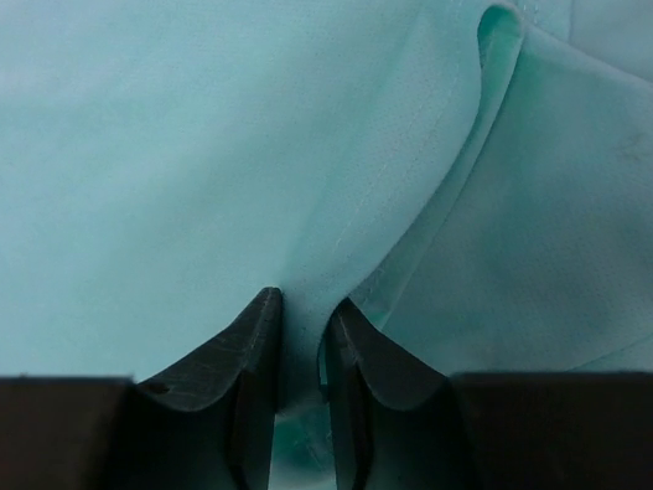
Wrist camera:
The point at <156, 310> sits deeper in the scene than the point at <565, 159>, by 3.5 centimetres.
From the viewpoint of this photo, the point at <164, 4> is 16.4 centimetres away.
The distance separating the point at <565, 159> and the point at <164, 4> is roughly 13.9 centimetres.
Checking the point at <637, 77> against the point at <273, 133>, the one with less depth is the point at <637, 77>.
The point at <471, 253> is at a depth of 14.6 centimetres.
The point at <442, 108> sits 14.1 centimetres from the camera.
